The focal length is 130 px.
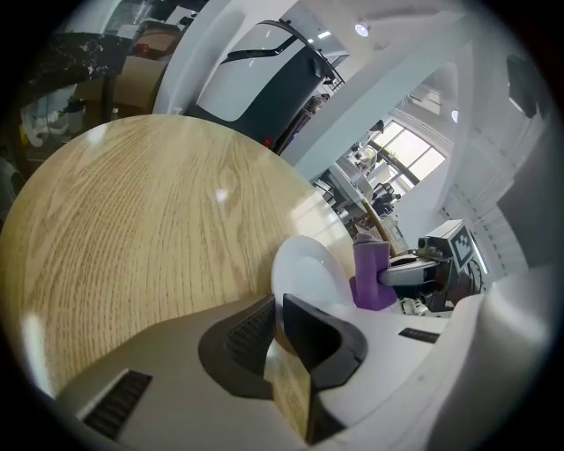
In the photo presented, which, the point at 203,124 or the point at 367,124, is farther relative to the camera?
the point at 367,124

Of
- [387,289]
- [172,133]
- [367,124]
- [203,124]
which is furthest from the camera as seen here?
[367,124]

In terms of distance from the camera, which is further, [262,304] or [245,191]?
[245,191]

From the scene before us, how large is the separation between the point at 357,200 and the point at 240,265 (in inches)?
27.68

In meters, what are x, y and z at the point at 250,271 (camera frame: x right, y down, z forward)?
(-0.028, 0.041, 0.112)

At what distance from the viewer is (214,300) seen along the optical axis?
8.0cm

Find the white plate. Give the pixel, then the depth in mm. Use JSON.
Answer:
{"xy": [305, 269], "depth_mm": 157}

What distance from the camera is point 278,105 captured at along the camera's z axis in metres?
0.726

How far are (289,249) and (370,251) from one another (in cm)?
12.6

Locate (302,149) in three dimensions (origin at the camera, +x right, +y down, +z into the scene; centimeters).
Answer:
(11.5, -43.6, 69.3)

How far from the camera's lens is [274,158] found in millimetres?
322

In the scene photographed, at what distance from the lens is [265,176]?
0.236 m

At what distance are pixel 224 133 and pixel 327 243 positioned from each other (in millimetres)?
314

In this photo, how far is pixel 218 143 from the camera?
0.660ft

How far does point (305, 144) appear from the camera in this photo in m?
0.685

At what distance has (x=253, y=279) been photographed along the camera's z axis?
10.9 centimetres

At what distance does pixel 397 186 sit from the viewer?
4.131 meters

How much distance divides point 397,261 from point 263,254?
0.245 metres
